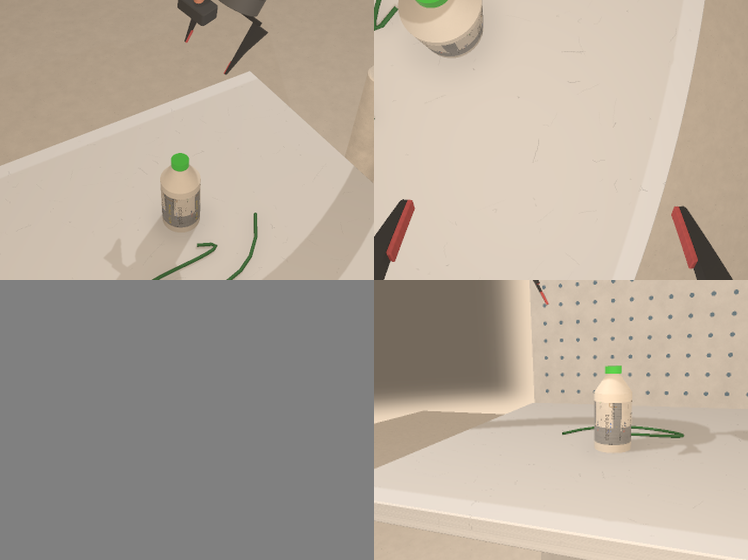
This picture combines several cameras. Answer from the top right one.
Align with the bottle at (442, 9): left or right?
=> Left, I think.
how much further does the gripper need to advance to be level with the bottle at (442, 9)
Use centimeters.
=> About 16cm.
